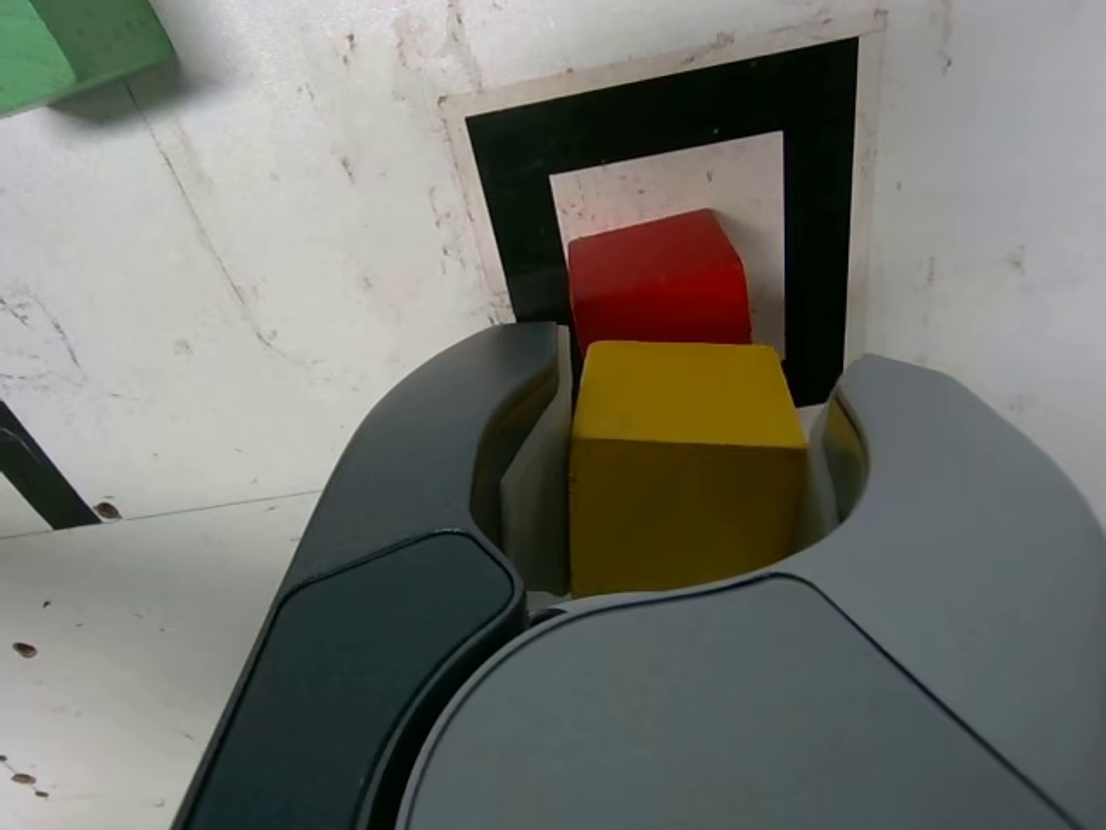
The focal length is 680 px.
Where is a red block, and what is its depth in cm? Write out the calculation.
Position in the image: (662, 280)
Endpoints: (570, 294), (743, 274)
Apparent size = sqrt((743 - 570)^2 + (294 - 274)^2) = 174 px
Physical size: about 3.9 cm
Depth = focal length * physical size / apparent size = 680 * 3.9 / 174 = 15.2 cm
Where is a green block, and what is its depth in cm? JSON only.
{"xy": [63, 47], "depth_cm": 13.2}
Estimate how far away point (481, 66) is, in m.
0.165
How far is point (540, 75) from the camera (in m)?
0.166
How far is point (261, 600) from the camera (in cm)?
27.6
